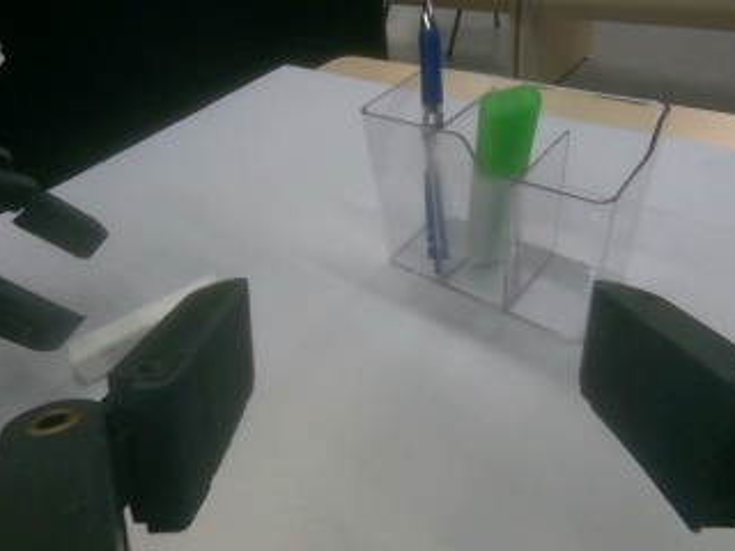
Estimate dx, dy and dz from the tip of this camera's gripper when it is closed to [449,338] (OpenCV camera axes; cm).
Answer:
(3.4, 2.7, 15.3)

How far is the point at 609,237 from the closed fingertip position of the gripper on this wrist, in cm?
12.8

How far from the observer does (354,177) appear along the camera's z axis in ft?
1.305

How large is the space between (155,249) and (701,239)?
362 millimetres

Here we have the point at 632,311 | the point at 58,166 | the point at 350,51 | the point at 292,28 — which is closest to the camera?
the point at 632,311

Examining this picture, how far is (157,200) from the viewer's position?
0.418 m

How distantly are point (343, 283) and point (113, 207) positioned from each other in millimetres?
238

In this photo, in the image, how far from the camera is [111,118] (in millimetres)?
918

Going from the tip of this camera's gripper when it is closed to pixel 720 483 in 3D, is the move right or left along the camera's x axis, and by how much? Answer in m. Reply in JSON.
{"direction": "right", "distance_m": 0.039}

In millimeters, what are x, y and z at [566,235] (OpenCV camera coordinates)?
(84, -17, 211)

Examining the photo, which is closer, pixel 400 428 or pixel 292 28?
pixel 400 428

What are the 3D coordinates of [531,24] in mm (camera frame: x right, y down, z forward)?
(551, -844, 1662)

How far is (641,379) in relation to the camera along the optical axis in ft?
0.268

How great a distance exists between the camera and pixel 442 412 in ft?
0.766

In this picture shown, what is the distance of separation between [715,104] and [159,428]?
2154 mm

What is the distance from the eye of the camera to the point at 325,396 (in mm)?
251

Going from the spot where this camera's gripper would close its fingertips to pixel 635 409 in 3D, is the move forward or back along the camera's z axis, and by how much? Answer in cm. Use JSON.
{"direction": "back", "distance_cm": 2.9}

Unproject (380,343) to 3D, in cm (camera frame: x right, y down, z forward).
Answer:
(0.7, 3.7, 27.0)

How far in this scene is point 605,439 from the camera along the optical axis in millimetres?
212

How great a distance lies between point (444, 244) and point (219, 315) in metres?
0.200

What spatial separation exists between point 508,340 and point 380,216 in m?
0.138

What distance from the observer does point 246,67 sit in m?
1.119

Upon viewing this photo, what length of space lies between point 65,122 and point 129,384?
973mm

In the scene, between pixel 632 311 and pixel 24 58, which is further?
pixel 24 58

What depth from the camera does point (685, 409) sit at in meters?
0.072

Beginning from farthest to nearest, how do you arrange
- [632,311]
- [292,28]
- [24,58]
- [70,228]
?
[292,28]
[24,58]
[70,228]
[632,311]

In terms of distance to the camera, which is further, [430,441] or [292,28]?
[292,28]
